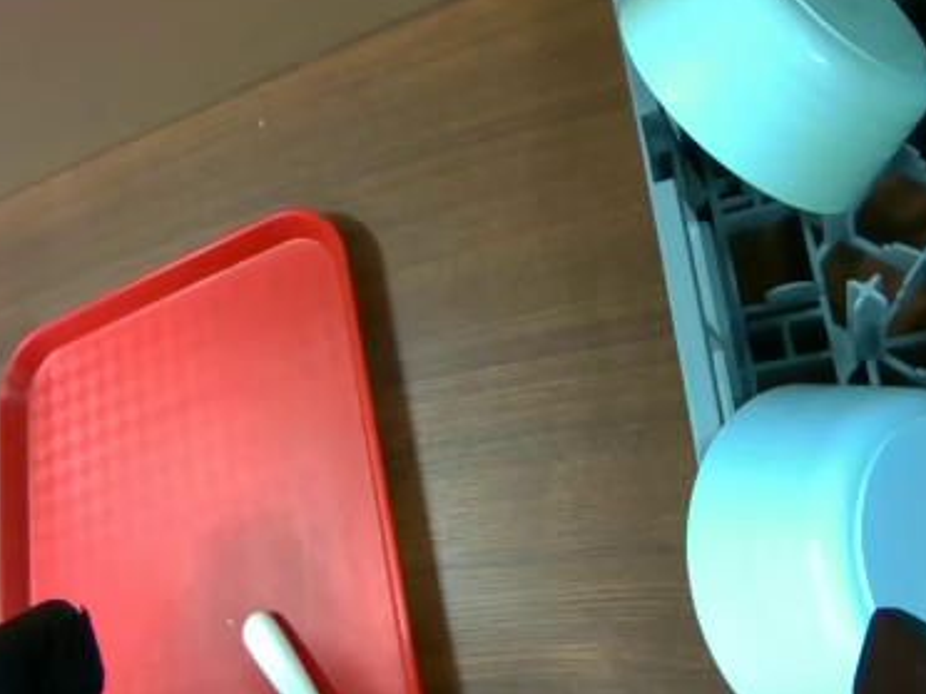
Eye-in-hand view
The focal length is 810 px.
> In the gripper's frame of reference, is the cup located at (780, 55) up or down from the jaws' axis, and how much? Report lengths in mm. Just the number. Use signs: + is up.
50
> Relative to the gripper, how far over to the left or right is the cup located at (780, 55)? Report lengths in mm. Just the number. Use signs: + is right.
97
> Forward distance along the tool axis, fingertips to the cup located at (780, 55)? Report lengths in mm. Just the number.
199
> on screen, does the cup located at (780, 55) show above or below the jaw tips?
above
